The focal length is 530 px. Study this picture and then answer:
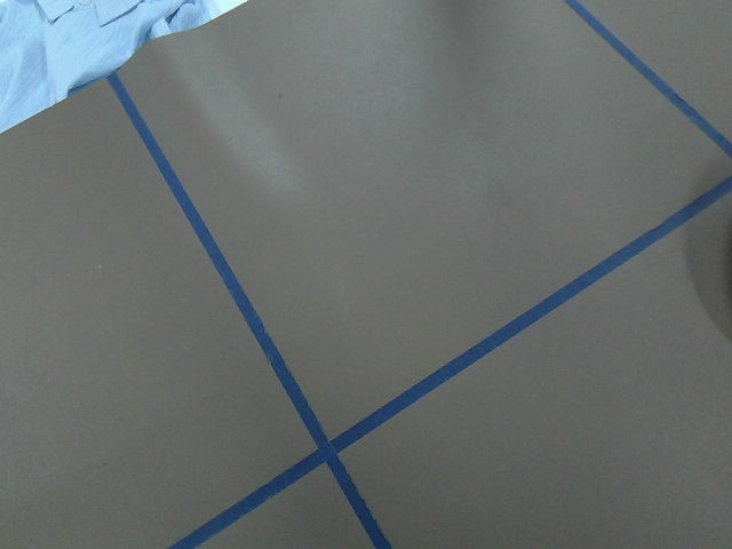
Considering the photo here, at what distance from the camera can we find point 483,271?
1.363ft

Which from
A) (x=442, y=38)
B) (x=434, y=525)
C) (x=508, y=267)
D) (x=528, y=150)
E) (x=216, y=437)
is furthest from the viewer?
(x=442, y=38)

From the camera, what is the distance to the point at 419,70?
478 mm

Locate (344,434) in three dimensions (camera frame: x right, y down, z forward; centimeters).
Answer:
(-1.5, 11.4, 38.3)

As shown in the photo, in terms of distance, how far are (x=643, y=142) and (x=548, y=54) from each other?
0.115 meters

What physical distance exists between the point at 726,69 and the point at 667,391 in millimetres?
291

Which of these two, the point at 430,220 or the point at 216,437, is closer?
the point at 216,437

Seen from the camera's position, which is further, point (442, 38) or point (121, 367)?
point (442, 38)

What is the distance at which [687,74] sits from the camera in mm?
459

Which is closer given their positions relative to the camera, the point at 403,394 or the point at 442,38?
the point at 403,394

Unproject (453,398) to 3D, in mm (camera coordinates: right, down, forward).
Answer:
(64, 89, 386)

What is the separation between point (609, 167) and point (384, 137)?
0.188 meters

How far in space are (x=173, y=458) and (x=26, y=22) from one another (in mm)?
504

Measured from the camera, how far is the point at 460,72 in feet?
1.558

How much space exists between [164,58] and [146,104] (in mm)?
52

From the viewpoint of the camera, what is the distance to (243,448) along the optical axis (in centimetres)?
38.4

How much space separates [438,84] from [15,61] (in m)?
0.449

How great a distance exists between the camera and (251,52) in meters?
0.497

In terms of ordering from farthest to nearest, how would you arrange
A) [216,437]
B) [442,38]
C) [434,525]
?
[442,38] → [216,437] → [434,525]

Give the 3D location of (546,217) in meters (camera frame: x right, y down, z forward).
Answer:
(0.145, -0.047, 0.426)

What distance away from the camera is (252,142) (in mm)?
465

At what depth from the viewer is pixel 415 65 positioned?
480mm

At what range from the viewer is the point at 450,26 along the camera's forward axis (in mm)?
491
